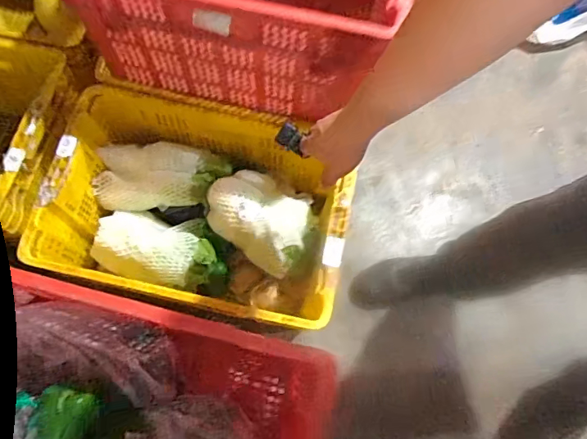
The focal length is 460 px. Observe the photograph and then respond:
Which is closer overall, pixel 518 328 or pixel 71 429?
pixel 71 429

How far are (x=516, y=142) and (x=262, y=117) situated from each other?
746 millimetres

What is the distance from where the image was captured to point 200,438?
2.359 feet

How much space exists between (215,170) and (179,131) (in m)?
0.12

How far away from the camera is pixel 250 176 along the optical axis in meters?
1.02

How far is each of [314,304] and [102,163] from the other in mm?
583

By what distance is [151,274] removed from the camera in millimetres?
982

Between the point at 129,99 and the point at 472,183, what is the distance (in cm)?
87.9

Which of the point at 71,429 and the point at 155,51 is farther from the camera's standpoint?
the point at 155,51

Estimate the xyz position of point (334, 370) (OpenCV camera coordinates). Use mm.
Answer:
(98, 364, 1112)

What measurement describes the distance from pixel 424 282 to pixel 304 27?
713mm

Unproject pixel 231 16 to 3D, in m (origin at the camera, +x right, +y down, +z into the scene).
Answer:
(-0.096, -0.316, 0.721)

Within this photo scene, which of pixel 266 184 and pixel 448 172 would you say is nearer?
pixel 266 184

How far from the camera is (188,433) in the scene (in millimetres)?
713

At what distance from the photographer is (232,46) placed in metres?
0.80

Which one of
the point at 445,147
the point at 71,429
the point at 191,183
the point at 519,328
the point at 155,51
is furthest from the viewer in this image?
the point at 445,147

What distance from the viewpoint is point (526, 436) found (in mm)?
993

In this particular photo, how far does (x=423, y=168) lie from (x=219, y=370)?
2.518 ft

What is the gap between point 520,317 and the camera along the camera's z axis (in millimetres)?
1140

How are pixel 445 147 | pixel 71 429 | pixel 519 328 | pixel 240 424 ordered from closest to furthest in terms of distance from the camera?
1. pixel 71 429
2. pixel 240 424
3. pixel 519 328
4. pixel 445 147

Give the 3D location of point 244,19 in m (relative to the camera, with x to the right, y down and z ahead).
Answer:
(-0.077, -0.314, 0.726)

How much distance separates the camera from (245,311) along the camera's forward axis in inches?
33.66

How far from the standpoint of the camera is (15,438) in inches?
27.69
